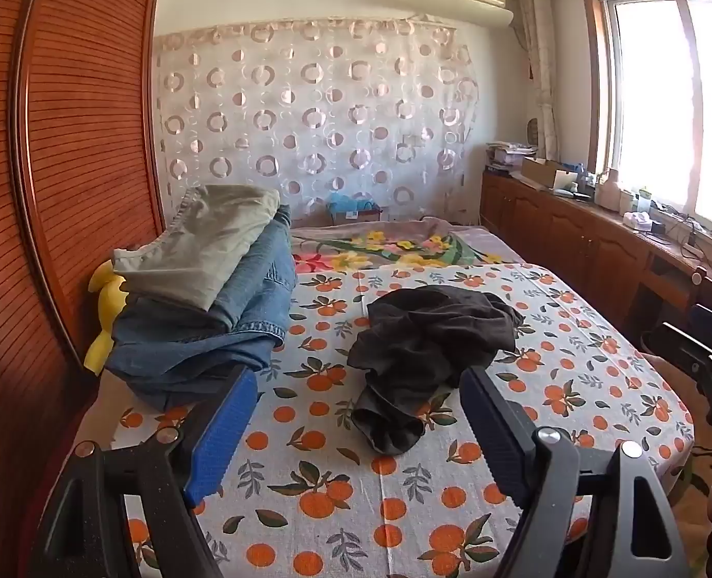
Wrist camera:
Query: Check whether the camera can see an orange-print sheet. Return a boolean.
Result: true
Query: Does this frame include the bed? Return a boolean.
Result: true
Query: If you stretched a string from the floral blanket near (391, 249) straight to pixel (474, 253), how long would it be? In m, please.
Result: My estimate is 0.348 m.
